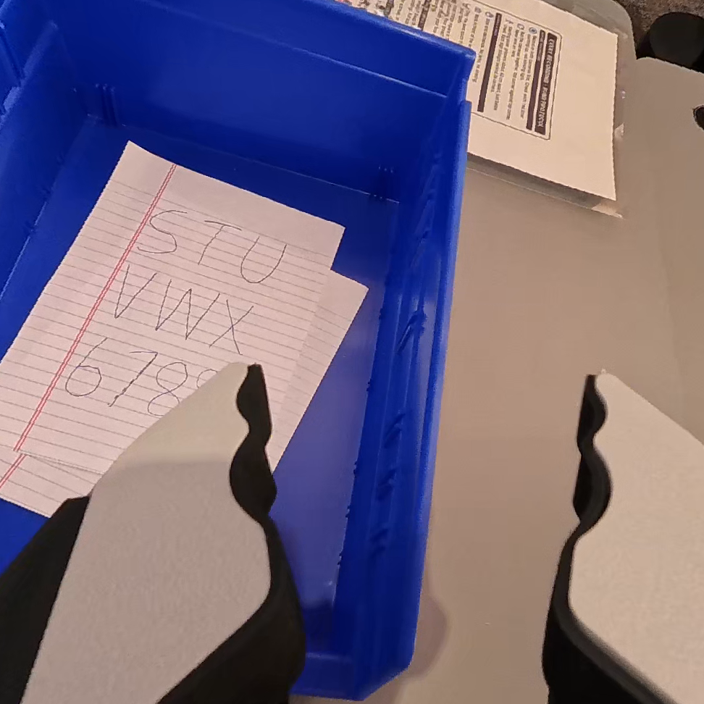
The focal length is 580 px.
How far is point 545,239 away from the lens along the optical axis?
0.39m

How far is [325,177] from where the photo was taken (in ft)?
1.24

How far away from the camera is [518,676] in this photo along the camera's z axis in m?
0.26

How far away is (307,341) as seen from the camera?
1.067 ft

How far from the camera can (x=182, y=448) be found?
3.95 inches

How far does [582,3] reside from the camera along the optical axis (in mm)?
521

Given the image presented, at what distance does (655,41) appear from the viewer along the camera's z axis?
1.63 m

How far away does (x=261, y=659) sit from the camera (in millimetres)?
66

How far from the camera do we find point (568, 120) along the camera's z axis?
17.59 inches
